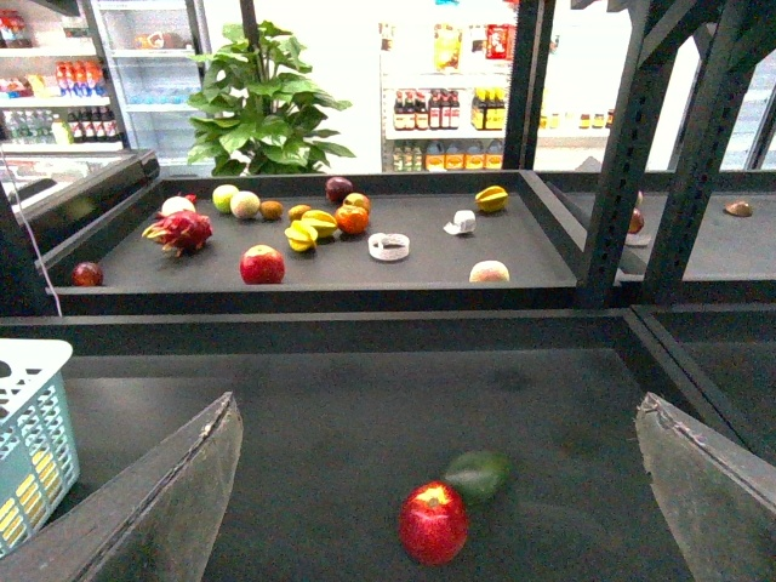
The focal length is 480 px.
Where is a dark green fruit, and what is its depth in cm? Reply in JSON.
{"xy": [478, 474], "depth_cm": 56.9}
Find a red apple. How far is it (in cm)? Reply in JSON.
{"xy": [433, 523], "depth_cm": 49.6}
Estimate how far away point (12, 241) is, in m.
0.793
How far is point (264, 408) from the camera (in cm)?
72.8
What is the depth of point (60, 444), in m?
0.568
